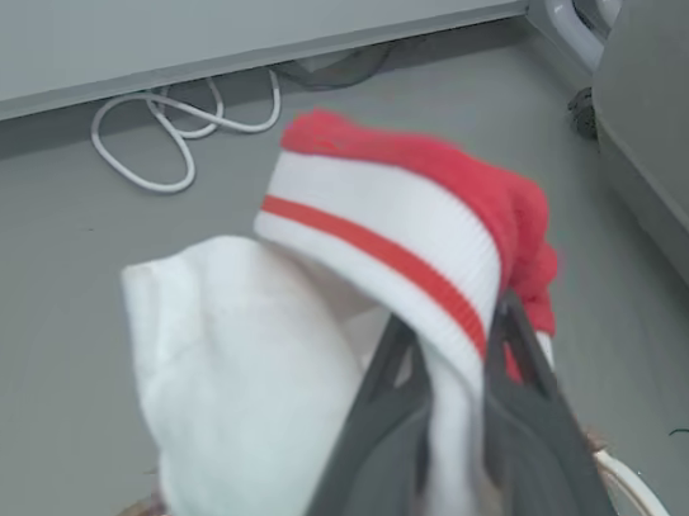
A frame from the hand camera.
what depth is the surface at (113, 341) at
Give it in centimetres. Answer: 56.3 cm.
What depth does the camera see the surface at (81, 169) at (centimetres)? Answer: 68.6 cm.
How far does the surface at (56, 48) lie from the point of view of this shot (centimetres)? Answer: 60.5 cm.
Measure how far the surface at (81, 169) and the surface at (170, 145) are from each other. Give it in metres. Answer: 0.087 m.
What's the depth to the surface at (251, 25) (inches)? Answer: 25.5 in.
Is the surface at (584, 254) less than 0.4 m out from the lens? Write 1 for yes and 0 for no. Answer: 0
